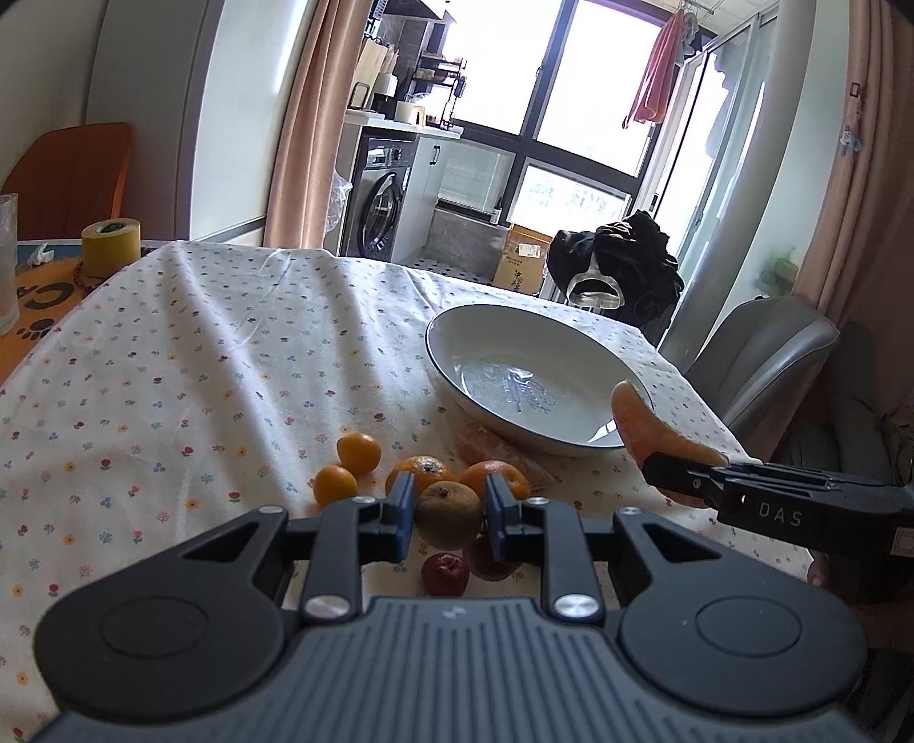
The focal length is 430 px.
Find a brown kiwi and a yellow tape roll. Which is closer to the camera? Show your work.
Brown kiwi: pixel (449, 509), depth ~ 13.1 cm
Yellow tape roll: pixel (112, 241), depth ~ 34.3 cm
Compare the depths: 13.1 < 34.3
Closer to the camera: brown kiwi
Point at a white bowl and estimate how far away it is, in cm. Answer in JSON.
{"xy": [528, 375], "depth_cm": 39.5}
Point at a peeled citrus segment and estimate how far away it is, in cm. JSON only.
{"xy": [649, 434], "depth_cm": 21.3}
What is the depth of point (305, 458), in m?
0.250
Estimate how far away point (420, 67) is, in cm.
224.6
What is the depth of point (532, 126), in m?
2.384
